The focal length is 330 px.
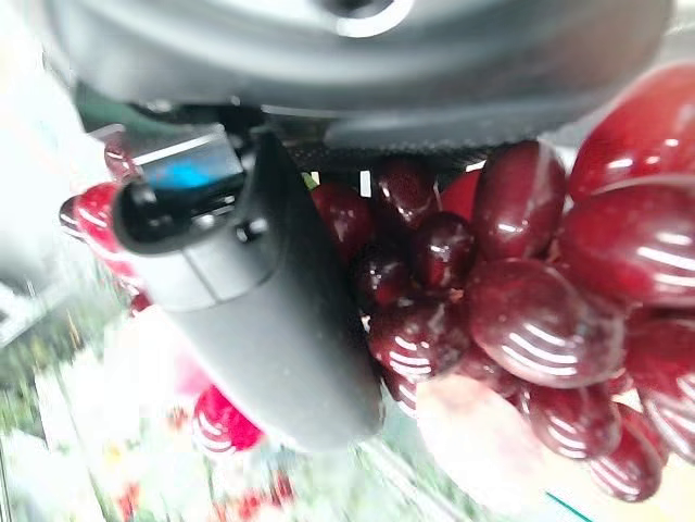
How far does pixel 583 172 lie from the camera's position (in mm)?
76

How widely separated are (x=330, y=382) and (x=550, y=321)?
0.050 m

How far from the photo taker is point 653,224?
0.187 feet

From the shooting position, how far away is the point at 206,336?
0.212ft

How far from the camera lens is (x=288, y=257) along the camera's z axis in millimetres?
60

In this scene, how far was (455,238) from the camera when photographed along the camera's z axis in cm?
8.3

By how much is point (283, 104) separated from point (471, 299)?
5.8cm

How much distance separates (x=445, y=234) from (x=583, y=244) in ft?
0.093

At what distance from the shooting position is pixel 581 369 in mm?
64

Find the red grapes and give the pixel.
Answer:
[510,303]

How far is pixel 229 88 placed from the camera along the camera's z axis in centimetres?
4.8

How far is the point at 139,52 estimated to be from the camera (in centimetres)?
4.4

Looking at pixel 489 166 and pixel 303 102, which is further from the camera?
pixel 489 166

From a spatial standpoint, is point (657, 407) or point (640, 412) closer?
point (657, 407)

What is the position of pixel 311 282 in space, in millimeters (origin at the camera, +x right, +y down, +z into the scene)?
(-7, 2, 67)

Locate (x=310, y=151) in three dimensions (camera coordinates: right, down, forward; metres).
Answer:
(-0.008, -0.027, 0.075)

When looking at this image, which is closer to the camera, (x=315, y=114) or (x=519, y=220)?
(x=315, y=114)

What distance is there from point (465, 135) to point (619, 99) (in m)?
0.037
